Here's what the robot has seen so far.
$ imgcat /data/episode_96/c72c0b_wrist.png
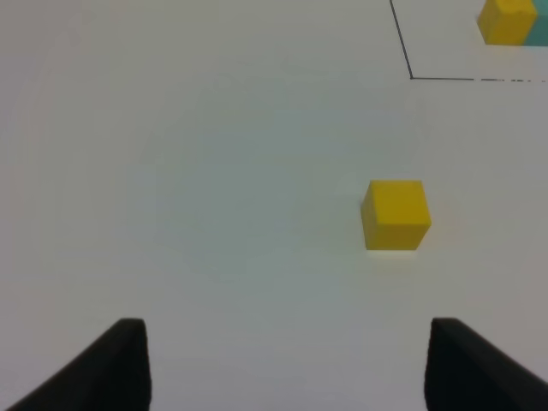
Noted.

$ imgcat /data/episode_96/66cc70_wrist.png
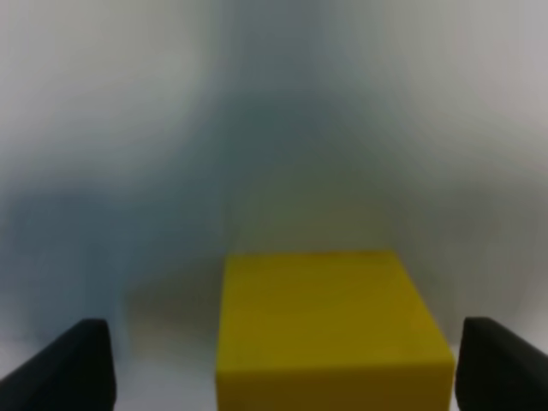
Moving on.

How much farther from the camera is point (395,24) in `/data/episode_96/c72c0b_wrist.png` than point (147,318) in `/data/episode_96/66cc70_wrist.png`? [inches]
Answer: 16.9
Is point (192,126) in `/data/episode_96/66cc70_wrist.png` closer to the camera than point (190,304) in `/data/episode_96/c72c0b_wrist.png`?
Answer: Yep.
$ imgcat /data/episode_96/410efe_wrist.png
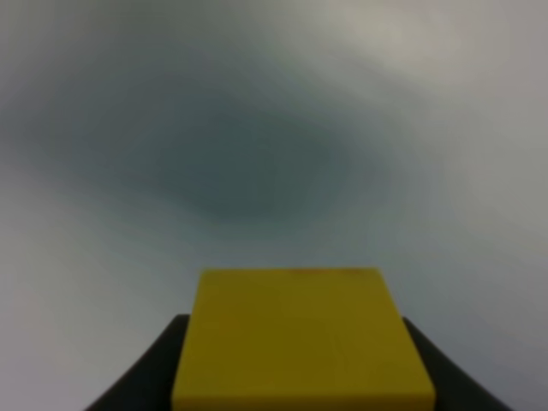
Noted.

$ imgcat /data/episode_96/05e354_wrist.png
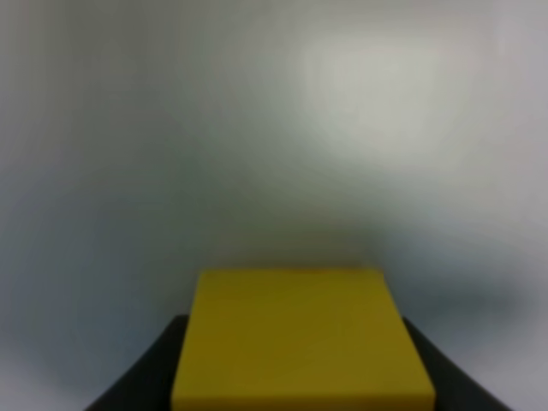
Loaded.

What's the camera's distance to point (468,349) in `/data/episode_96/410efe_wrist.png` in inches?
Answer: 8.9
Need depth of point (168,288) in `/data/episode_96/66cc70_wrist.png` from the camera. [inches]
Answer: 5.1
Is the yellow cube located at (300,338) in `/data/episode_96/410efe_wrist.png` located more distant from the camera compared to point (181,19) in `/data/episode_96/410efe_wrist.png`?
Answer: Nope.
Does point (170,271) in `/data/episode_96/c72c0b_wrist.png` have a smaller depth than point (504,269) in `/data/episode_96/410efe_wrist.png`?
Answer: Nope.
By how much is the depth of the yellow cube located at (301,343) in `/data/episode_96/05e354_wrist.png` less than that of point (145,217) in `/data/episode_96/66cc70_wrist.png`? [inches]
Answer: 1.0
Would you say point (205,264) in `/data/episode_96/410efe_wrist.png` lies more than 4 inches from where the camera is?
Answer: Yep.
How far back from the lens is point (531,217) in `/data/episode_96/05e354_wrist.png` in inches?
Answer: 5.2
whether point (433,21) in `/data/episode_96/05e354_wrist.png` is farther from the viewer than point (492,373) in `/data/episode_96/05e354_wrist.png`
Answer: Nope.
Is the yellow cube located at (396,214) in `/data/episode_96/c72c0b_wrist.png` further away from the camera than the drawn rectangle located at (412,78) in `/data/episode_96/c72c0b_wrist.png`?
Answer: Nope.
